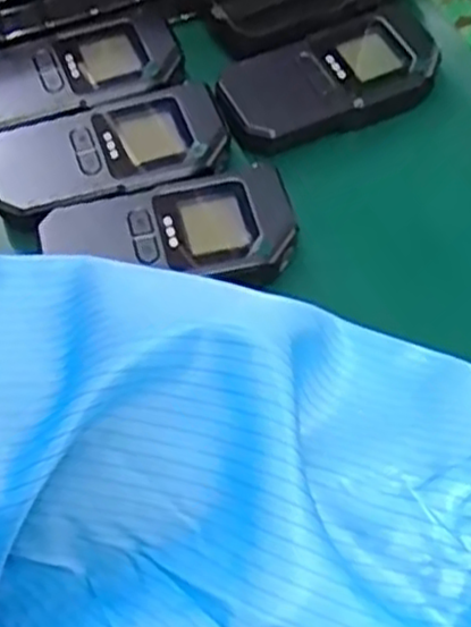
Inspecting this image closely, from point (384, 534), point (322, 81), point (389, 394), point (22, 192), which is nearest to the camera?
point (384, 534)

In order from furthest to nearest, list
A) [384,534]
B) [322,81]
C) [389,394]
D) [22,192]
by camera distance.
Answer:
[322,81] → [22,192] → [389,394] → [384,534]

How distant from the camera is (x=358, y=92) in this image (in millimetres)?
424

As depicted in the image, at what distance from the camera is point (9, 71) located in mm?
431

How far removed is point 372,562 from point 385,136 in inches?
9.12

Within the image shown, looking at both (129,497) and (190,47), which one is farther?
(190,47)

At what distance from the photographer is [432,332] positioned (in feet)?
1.26

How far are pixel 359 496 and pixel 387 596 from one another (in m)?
0.04

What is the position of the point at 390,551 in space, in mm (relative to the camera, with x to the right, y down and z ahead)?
(51, 79, 271)

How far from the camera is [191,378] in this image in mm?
277

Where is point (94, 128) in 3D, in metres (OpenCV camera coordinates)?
(-0.069, -0.090, 0.406)

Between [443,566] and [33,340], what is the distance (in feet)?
0.53

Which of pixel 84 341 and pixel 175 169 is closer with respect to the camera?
pixel 84 341

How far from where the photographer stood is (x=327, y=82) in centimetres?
42.5

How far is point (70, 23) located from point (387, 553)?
0.32m

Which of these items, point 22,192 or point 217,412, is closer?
point 217,412

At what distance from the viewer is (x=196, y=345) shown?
277mm

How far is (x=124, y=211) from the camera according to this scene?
38.1 cm

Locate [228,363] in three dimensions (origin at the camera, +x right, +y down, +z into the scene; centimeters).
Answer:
(-0.2, 1.7, 27.8)

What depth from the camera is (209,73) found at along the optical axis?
17.04 inches

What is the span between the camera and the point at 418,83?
1.411 ft

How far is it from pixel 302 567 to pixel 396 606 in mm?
45

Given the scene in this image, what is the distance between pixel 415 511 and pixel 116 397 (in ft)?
0.35
